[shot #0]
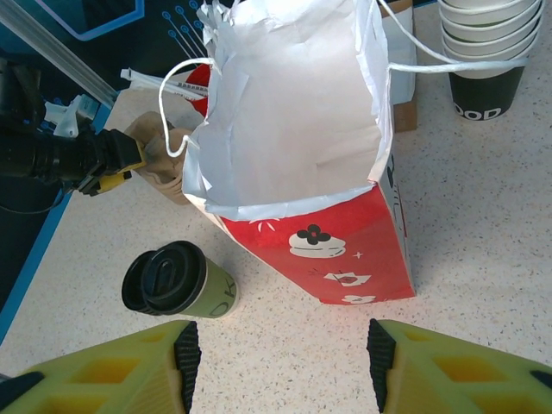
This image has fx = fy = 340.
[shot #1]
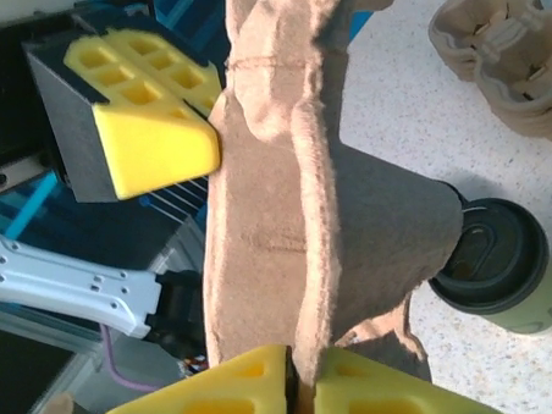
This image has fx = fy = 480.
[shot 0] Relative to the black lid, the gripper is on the right.
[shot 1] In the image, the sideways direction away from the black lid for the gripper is left.
